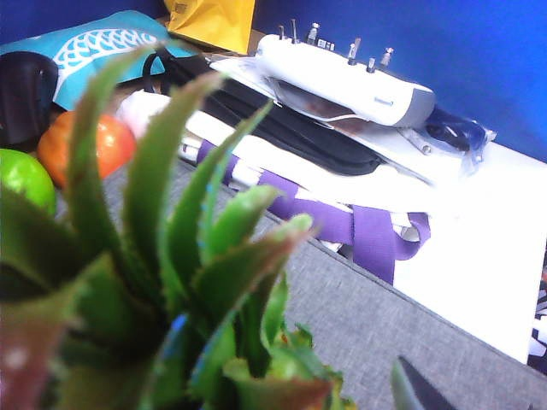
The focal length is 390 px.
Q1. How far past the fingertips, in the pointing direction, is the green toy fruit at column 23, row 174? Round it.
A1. The green toy fruit at column 23, row 174: 19 cm.

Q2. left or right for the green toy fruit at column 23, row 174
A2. That's left.

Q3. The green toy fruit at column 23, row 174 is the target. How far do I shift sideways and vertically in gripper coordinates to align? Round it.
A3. Shift 18 cm to the left and 4 cm down.

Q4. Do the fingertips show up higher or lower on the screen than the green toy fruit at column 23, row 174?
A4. In the picture, the fingertips appear lower than the green toy fruit at column 23, row 174.

